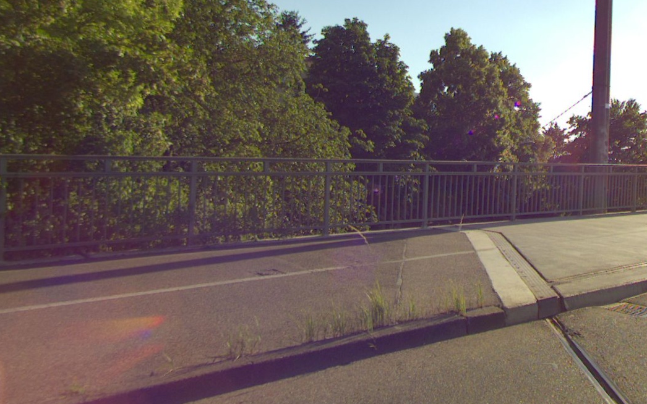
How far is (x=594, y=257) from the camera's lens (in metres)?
8.06

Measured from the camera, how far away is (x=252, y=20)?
1488 cm

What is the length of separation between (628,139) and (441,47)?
62.4 feet

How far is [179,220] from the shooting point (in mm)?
8926

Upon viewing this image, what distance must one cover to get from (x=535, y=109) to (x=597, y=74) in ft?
173

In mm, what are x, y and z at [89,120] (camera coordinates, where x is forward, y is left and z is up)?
(9054, 3182, 1107)

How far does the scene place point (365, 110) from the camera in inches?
1416

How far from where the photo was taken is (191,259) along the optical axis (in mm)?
7880

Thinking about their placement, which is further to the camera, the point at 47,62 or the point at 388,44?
the point at 388,44

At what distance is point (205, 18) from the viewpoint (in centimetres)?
1533

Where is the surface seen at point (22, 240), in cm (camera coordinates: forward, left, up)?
(783, 345, -41)

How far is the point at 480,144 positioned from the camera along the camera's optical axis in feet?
144

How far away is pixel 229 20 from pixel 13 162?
748 centimetres

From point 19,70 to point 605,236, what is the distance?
9.22 metres

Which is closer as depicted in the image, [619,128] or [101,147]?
[101,147]

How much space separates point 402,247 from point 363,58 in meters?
27.4

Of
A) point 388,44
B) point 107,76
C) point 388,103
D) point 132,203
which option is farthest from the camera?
point 388,44

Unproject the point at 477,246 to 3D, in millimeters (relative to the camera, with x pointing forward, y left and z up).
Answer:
(8849, -2276, -626)

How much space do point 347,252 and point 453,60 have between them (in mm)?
36835

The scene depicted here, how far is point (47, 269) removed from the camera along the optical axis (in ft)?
24.1

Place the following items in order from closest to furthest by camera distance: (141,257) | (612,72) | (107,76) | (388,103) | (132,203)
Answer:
(141,257) → (132,203) → (107,76) → (612,72) → (388,103)

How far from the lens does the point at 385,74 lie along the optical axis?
115ft

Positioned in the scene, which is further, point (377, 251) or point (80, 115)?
point (80, 115)
